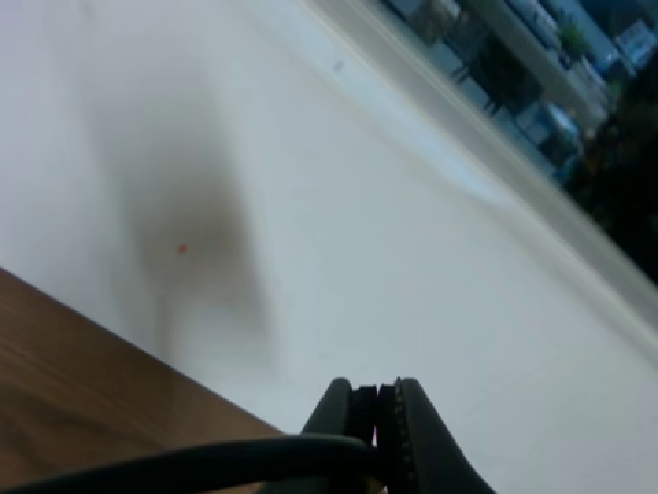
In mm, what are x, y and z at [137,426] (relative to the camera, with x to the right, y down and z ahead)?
(-172, 162, 421)

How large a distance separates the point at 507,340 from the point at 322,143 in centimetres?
19.7

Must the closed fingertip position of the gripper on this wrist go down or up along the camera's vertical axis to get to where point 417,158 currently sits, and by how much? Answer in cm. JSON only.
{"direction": "up", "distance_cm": 8.4}

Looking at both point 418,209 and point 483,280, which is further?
point 483,280

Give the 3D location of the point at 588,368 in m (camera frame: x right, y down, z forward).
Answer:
(0.196, 0.092, 0.316)

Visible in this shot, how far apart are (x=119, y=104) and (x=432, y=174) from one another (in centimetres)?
19.4

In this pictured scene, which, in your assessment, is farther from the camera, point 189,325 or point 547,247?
point 189,325

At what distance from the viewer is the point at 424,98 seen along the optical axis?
244 millimetres

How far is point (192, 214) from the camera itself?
325 millimetres

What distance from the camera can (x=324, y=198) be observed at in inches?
11.24

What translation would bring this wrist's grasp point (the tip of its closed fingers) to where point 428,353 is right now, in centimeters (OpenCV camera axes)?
(7.1, 5.2, 25.7)

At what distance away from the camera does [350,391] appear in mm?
85

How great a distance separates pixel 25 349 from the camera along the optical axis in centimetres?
40.6

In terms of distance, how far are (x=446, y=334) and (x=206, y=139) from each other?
21.7 cm

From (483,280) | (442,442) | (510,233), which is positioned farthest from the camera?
(483,280)

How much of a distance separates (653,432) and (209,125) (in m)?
0.417

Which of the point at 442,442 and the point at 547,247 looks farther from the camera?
the point at 547,247

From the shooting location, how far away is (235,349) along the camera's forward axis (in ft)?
1.374

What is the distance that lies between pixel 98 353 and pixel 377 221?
310mm

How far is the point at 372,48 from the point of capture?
235mm

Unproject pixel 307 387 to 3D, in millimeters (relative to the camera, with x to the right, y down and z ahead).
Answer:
(-19, 134, 428)

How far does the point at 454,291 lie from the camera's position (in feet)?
0.997

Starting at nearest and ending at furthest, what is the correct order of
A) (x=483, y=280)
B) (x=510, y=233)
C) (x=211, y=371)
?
(x=510, y=233)
(x=483, y=280)
(x=211, y=371)

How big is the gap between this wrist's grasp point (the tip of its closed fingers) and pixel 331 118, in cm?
18.8

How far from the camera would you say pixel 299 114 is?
254mm

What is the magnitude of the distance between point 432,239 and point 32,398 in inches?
13.87

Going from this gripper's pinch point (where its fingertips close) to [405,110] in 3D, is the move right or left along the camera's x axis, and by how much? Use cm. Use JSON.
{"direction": "right", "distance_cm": 3.3}
